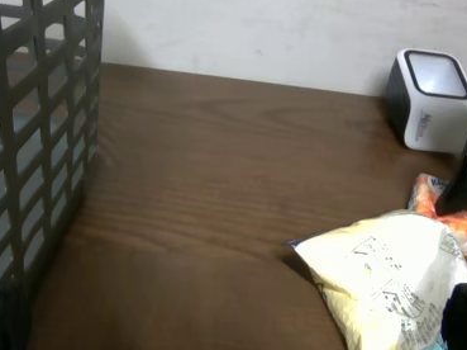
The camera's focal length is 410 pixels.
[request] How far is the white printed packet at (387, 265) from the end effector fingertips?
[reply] 7.7 inches
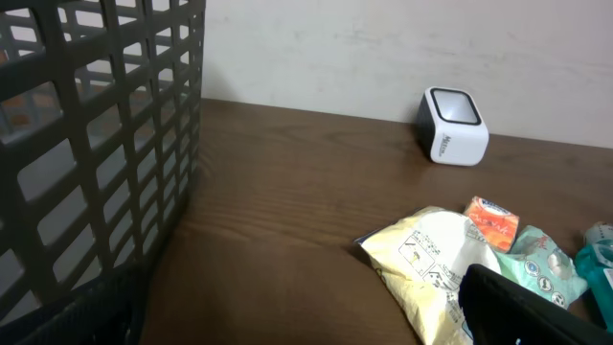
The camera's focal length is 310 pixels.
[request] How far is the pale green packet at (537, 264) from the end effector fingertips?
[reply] 11.0 inches
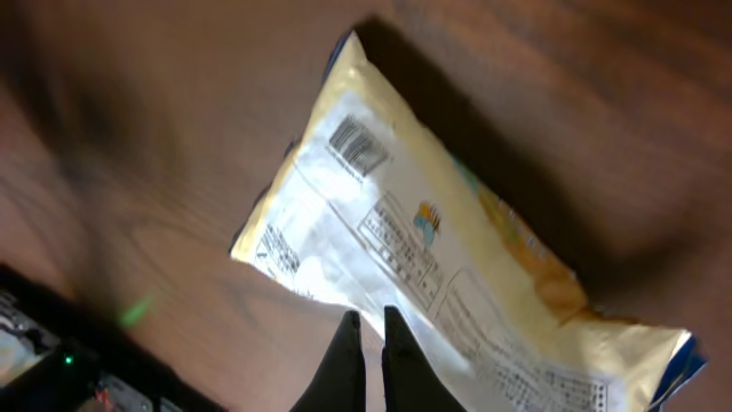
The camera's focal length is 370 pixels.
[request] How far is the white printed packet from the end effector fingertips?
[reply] 1.9 inches
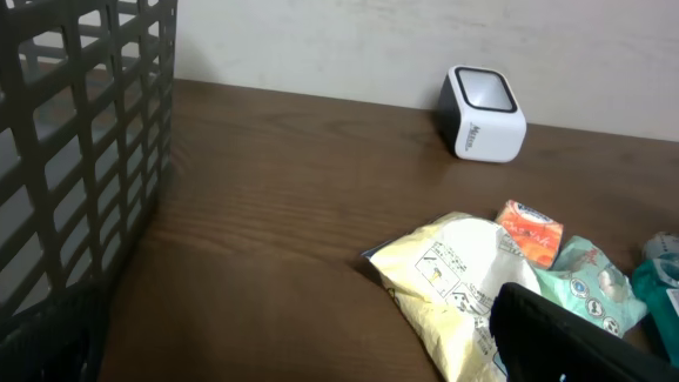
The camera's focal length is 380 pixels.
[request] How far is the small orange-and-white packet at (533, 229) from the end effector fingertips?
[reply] 12.5 inches
